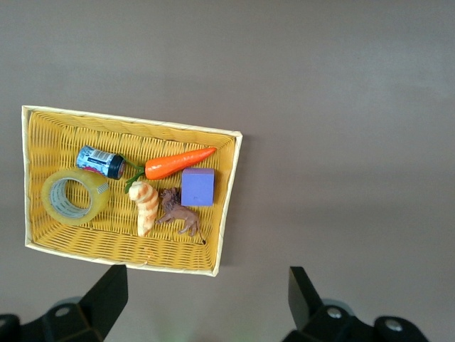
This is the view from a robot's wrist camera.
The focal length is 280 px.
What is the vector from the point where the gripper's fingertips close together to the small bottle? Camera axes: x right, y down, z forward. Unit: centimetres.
(-21.7, -7.5, 35.4)
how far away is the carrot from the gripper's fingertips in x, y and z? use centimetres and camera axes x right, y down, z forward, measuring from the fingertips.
(-12.3, -6.8, 36.9)
